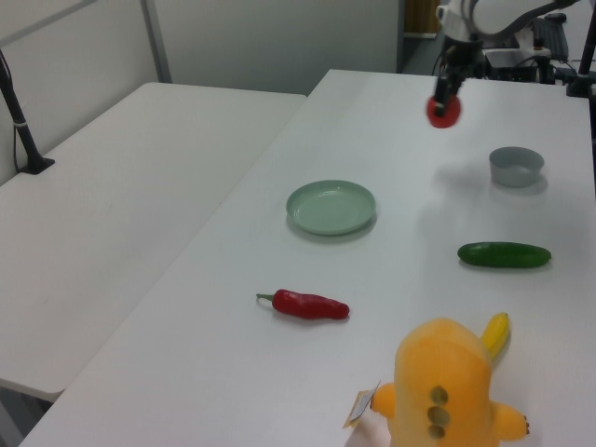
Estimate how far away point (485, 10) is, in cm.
98.1
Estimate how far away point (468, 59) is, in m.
1.169
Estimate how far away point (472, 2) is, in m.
1.009
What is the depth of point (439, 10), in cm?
119.7
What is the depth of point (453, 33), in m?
1.135
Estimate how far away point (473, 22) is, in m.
1.012
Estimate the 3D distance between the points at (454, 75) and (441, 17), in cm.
12.3
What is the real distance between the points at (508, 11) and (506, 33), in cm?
3.9
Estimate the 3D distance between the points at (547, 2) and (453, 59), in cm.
25.9
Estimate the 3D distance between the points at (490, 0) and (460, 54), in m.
0.191
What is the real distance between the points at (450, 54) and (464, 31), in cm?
6.0
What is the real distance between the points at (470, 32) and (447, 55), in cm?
7.1
